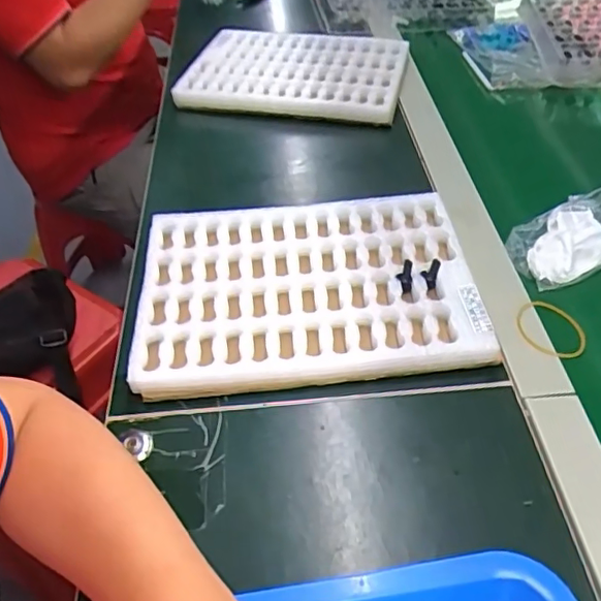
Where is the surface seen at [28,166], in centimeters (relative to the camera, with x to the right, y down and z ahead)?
(-51.9, -25.5, 110.1)

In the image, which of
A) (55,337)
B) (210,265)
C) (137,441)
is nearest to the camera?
(137,441)

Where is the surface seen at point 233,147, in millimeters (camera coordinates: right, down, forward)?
(-78, -180, 677)

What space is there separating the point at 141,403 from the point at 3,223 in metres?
0.940

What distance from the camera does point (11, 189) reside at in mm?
1144

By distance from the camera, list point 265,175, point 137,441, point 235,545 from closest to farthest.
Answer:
1. point 235,545
2. point 137,441
3. point 265,175

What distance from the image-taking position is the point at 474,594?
0.309 meters

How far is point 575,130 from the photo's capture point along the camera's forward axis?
75.4 cm

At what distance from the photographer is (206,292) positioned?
47.8 centimetres

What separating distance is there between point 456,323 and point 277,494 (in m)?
0.185

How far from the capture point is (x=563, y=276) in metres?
0.501

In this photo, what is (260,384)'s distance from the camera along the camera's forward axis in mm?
426

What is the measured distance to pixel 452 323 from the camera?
0.443 metres

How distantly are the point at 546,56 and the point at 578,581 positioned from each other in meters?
0.629

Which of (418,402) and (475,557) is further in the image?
(418,402)

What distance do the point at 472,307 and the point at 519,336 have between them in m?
0.047

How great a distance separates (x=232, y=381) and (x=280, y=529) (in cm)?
11.0

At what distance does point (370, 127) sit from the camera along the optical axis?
0.674 metres

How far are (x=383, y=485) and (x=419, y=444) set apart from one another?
0.038 meters

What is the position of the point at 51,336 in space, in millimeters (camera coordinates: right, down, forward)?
(-320, 46, 741)

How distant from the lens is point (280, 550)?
1.158ft

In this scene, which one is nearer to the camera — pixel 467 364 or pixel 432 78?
pixel 467 364

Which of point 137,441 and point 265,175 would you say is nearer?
point 137,441
